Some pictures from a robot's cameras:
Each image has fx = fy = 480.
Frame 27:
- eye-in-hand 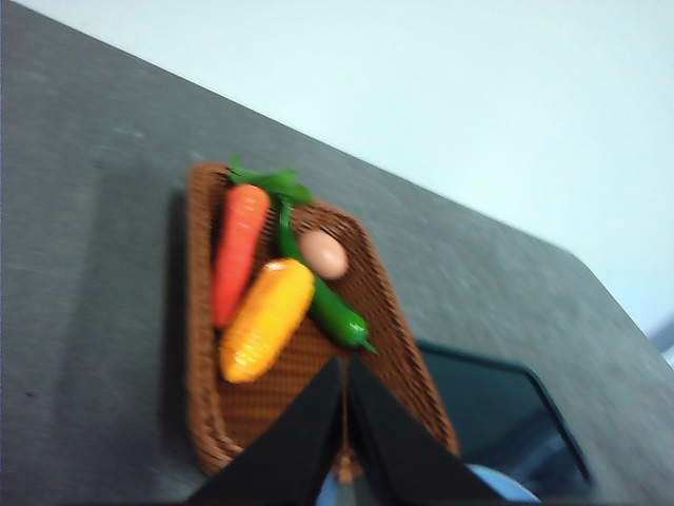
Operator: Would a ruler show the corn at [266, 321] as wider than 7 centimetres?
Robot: no
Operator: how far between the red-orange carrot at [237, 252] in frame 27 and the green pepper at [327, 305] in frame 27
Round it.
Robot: about 9 centimetres
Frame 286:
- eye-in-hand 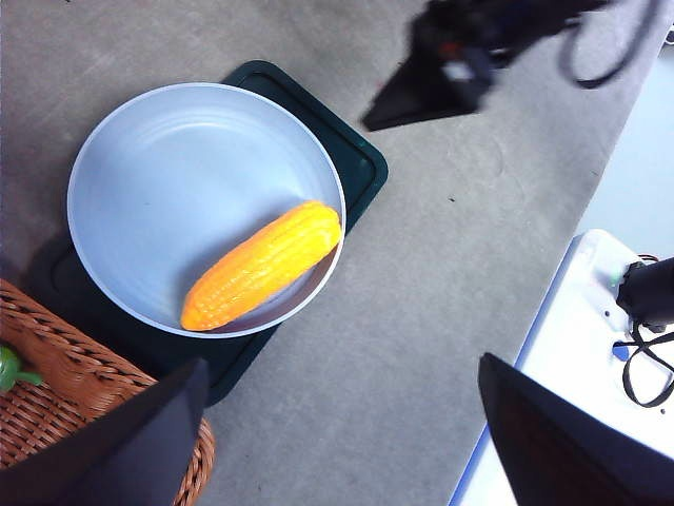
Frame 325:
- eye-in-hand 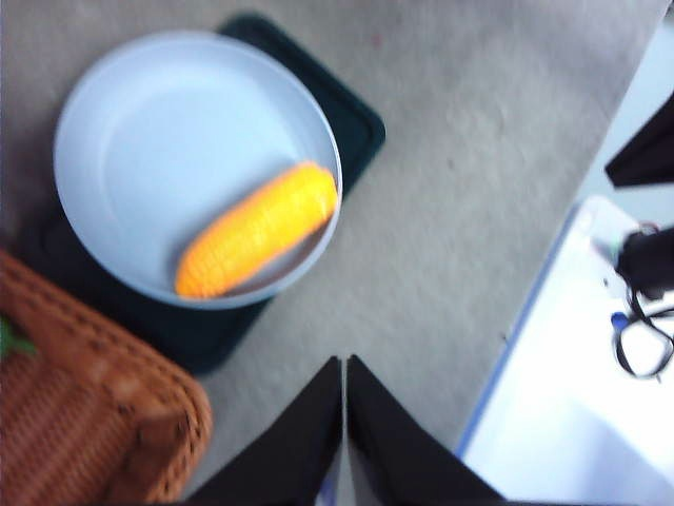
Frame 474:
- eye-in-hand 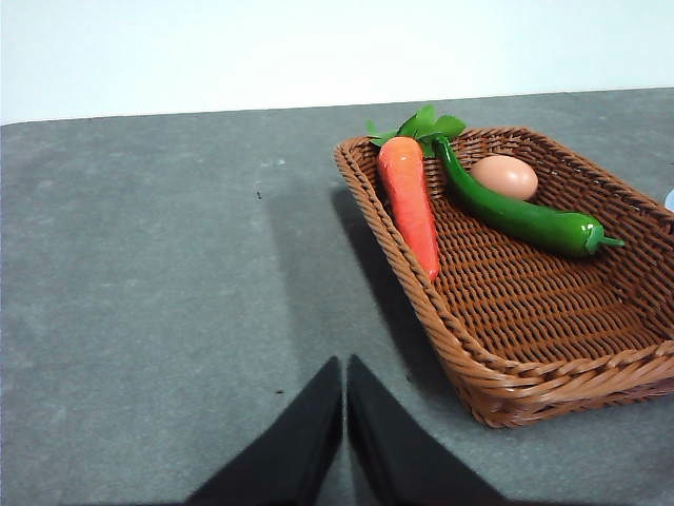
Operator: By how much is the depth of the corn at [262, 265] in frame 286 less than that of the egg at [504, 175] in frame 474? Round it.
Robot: 6 centimetres
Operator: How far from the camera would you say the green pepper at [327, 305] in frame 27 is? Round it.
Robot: about 43 centimetres
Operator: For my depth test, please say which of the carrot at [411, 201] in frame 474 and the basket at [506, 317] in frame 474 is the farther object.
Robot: the carrot
